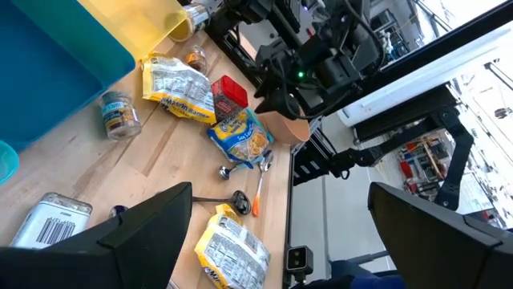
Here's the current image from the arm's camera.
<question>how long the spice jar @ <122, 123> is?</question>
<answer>0.064 m, roughly.</answer>
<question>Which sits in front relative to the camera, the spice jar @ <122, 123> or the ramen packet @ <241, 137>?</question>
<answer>It's the spice jar.</answer>
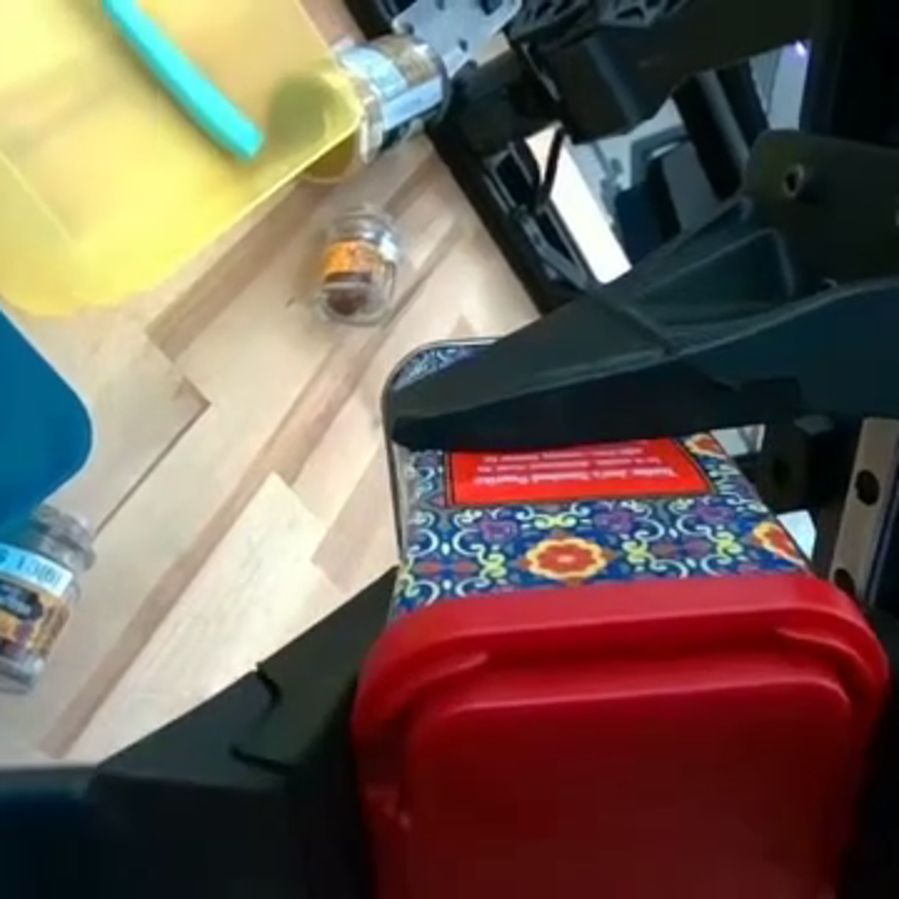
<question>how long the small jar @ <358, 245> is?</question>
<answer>0.065 m, roughly.</answer>
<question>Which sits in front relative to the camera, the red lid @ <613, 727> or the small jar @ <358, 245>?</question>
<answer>It's the red lid.</answer>
